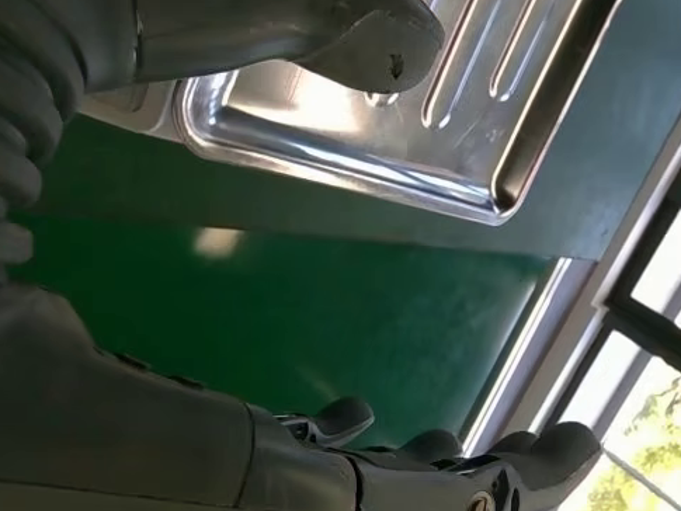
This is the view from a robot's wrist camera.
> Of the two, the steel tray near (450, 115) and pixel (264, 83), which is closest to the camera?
pixel (264, 83)
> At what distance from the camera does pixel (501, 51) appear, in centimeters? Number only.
29.5
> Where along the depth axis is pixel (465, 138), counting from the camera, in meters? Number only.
0.307
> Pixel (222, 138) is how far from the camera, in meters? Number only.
0.212
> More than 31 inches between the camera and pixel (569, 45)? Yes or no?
No
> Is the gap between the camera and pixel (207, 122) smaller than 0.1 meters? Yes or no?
No
